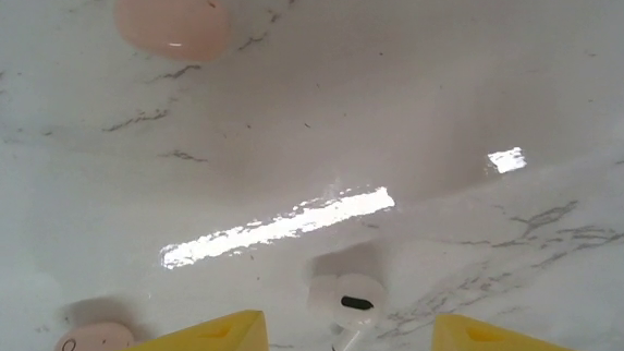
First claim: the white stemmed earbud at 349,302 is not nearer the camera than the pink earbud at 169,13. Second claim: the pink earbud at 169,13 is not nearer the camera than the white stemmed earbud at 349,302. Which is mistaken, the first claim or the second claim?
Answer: The second claim
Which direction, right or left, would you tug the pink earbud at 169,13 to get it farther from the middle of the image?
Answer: Left
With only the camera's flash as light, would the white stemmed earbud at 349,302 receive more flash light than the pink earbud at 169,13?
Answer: No
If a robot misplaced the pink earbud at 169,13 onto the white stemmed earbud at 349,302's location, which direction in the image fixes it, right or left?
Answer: Left
